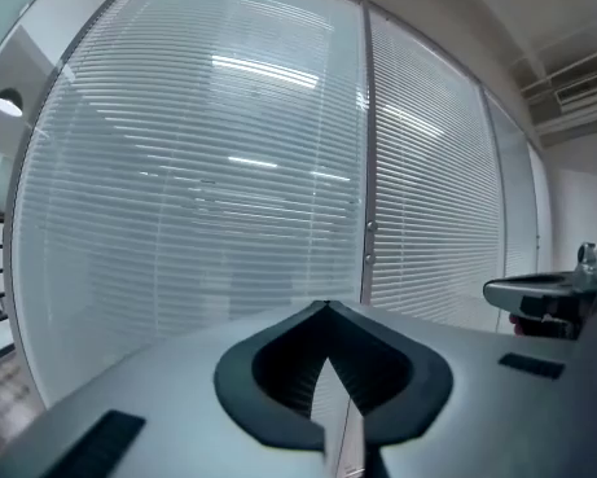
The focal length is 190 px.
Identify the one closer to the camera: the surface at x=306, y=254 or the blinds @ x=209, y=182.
blinds @ x=209, y=182

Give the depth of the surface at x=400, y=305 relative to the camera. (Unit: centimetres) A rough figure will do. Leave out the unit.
57

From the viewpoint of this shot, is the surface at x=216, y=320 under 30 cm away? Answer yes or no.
No.

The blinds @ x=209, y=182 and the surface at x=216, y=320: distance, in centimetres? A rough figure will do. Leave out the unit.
33

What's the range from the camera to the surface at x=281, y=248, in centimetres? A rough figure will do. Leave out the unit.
48

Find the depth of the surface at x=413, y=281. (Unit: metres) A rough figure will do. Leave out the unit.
0.58

